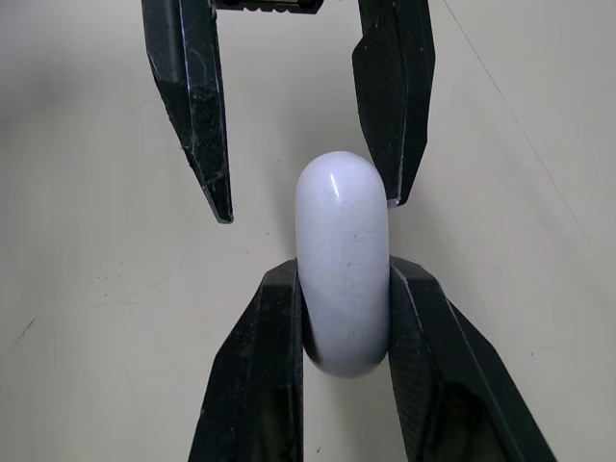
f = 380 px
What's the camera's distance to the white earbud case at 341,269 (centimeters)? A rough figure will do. approx. 7 centimetres
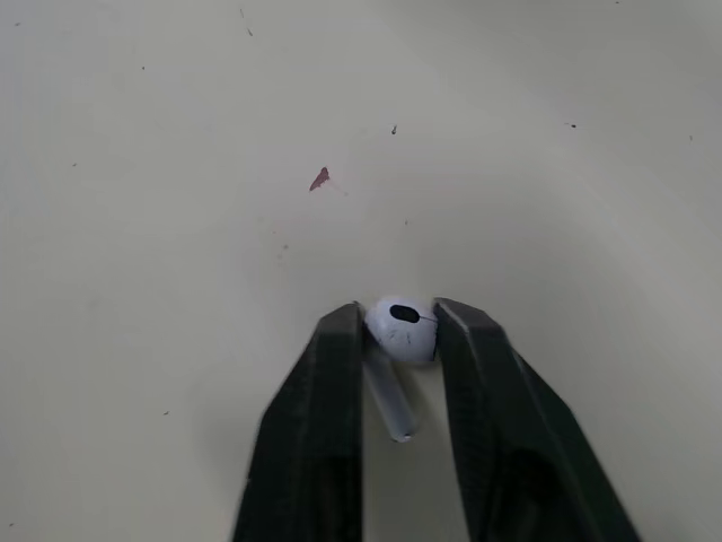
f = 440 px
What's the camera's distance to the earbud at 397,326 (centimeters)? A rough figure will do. approx. 9 centimetres
